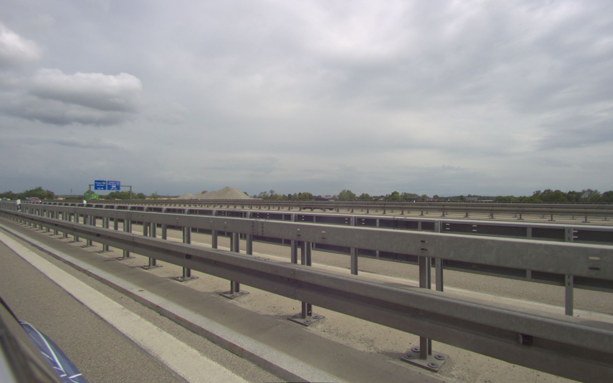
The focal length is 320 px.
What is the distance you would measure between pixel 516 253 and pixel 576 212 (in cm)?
1058

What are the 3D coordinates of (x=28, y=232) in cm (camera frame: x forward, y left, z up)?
(1335, 1143, -171)

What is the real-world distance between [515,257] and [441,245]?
85.6 inches

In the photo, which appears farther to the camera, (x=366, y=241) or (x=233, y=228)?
(x=233, y=228)

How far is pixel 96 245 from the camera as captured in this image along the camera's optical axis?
365 inches

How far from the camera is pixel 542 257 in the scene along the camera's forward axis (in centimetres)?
771

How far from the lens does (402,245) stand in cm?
971

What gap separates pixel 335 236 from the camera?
11.9 meters

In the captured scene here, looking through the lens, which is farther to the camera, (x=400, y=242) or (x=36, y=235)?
(x=36, y=235)

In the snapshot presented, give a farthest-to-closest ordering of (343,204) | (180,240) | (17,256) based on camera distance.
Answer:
(343,204)
(180,240)
(17,256)

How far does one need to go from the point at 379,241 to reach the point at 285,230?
4.98m

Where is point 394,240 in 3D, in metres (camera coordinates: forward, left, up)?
(10.72, -3.11, -1.63)

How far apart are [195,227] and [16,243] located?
7.19 m

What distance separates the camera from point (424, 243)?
9.99 meters

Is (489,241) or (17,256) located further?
(17,256)

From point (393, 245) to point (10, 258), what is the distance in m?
10.3

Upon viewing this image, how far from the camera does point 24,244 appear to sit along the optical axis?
10.2 meters

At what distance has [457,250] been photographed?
8808mm

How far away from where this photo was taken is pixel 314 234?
41.4ft

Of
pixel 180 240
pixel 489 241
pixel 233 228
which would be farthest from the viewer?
pixel 233 228

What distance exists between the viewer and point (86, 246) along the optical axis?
8974 millimetres

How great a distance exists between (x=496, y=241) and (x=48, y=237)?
14177 mm

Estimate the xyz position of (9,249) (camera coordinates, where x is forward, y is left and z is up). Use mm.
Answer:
(9370, 8603, -1677)
